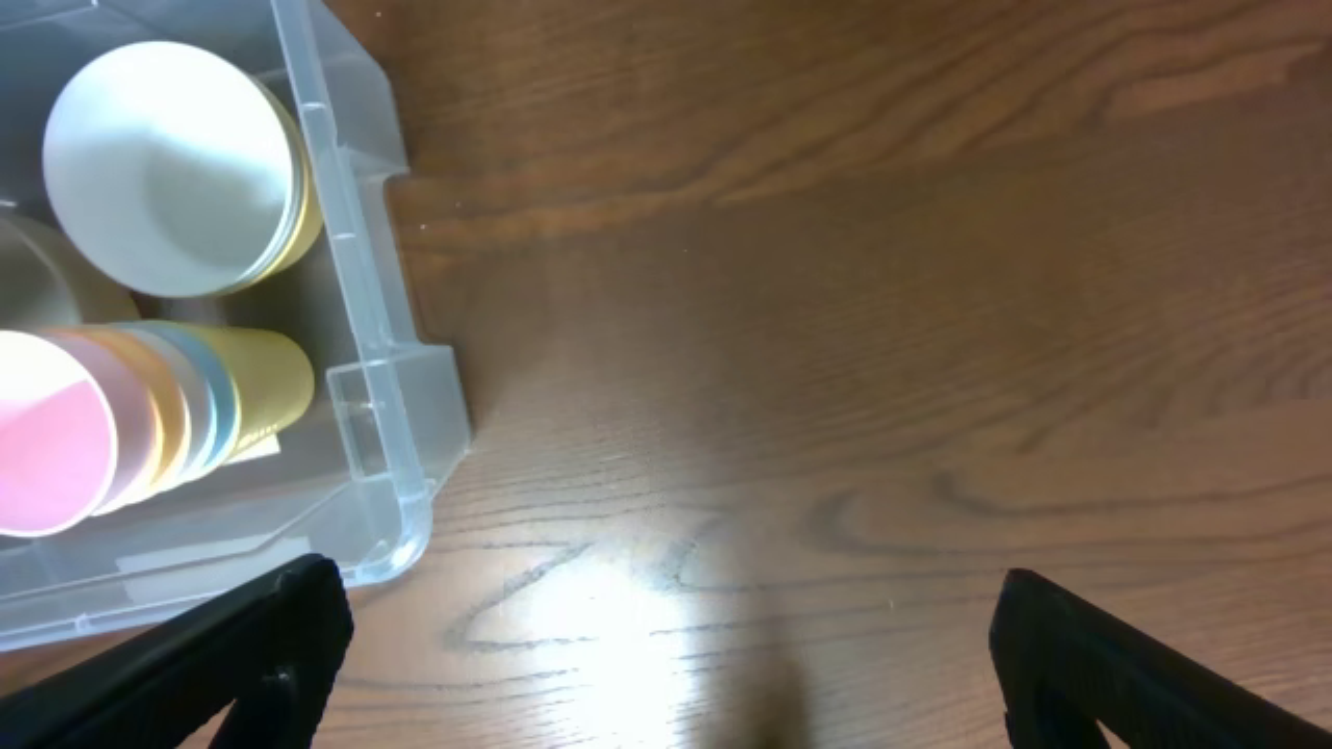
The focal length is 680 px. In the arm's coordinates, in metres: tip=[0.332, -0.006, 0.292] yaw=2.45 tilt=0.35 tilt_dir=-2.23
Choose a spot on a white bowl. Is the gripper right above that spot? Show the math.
White bowl: pixel (169, 157)
Where the gripper would land: (669, 391)
Error right in the image ≈ -0.253 m
Error up in the image ≈ 0.123 m
Image right, in the arm's axes = (cos(yaw), sin(yaw)) = (cos(2.45), sin(2.45)) = (-0.770, 0.638)
Image up, in the arm's axes = (-sin(yaw), cos(yaw)) = (-0.638, -0.770)
Move = error right × image right + error up × image up = -0.253 × (-0.770, 0.638) + 0.123 × (-0.638, -0.770) = (0.116, -0.256) m
New position = tip + move = (0.332, -0.006) + (0.116, -0.256) = (0.448, -0.262) m
Length of the move = √(0.116² + (-0.256)²) = 0.281 m
Lined up (within 0.02 m)? 0.281 ≥ 0.02, so no
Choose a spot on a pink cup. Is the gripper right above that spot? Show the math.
Pink cup: pixel (57, 423)
Where the gripper would land: (669, 391)
Error right in the image ≈ -0.221 m
Error up in the image ≈ 0.003 m
Image right, in the arm's axes = (cos(yaw), sin(yaw)) = (cos(2.45), sin(2.45)) = (-0.770, 0.638)
Image up, in the arm's axes = (-sin(yaw), cos(yaw)) = (-0.638, -0.770)
Move = error right × image right + error up × image up = -0.221 × (-0.770, 0.638) + 0.003 × (-0.638, -0.770) = (0.168, -0.143) m
New position = tip + move = (0.332, -0.006) + (0.168, -0.143) = (0.500, -0.149) m
Length of the move = √(0.168² + (-0.143)²) = 0.221 m
Lined up (within 0.02 m)? 0.221 ≥ 0.02, so no
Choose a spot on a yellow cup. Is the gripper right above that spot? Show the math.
Yellow cup: pixel (265, 363)
Where the gripper would land: (669, 391)
Error right in the image ≈ -0.207 m
Error up in the image ≈ 0.019 m
Image right, in the arm's axes = (cos(yaw), sin(yaw)) = (cos(2.45), sin(2.45)) = (-0.770, 0.638)
Image up, in the arm's axes = (-sin(yaw), cos(yaw)) = (-0.638, -0.770)
Move = error right × image right + error up × image up = -0.207 × (-0.770, 0.638) + 0.019 × (-0.638, -0.770) = (0.147, -0.147) m
New position = tip + move = (0.332, -0.006) + (0.147, -0.147) = (0.479, -0.153) m
Length of the move = √(0.147² + (-0.147)²) = 0.208 m
Lined up (within 0.02 m)? 0.208 ≥ 0.02, so no
